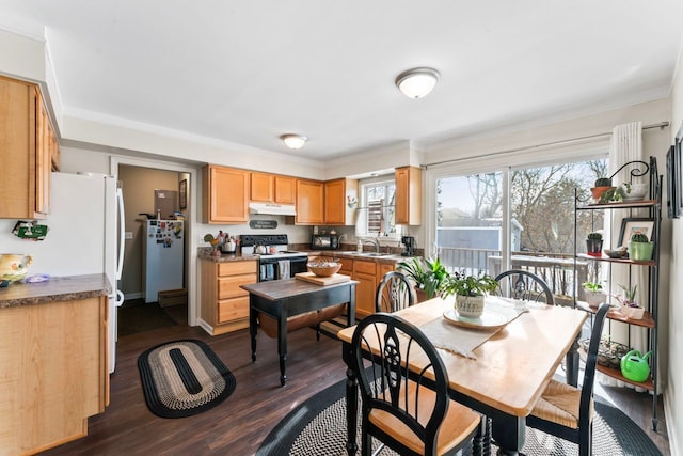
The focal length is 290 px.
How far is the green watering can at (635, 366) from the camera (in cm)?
221.9
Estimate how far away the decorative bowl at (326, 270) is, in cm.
284.0
